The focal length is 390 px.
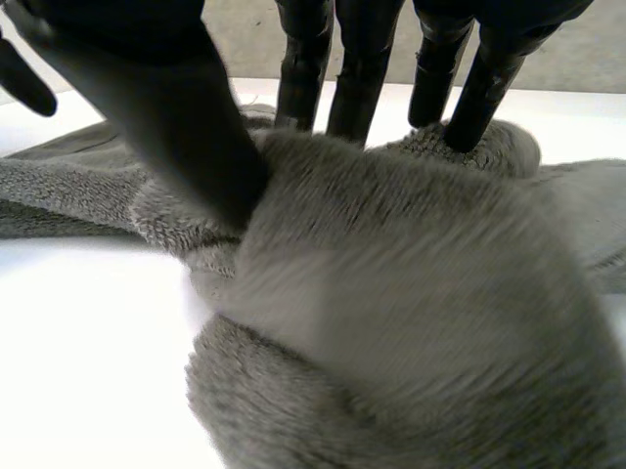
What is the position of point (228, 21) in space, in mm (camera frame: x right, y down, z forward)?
(-160, -415, 754)

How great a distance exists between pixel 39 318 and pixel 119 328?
52 mm

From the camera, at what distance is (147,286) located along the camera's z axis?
0.757 feet

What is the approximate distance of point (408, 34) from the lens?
24.45 inches

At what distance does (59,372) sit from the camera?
7.52 inches

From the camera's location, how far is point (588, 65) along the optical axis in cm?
53.6

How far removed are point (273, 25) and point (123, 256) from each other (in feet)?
2.033

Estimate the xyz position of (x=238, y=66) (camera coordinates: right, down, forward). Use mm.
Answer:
(-147, -340, 793)

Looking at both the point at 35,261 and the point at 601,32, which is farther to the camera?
the point at 601,32

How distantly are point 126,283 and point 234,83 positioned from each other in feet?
2.077

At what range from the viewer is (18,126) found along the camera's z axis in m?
0.561

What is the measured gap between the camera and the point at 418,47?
62.5 centimetres

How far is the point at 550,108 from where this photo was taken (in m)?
0.504

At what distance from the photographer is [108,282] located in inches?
9.24

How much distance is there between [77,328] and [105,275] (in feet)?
0.130

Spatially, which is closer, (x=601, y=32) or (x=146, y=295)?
(x=146, y=295)

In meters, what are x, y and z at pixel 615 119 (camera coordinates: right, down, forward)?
(0.370, -0.135, 0.461)

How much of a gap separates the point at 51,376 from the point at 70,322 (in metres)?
0.032

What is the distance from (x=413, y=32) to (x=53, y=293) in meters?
0.617

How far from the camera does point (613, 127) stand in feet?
1.457
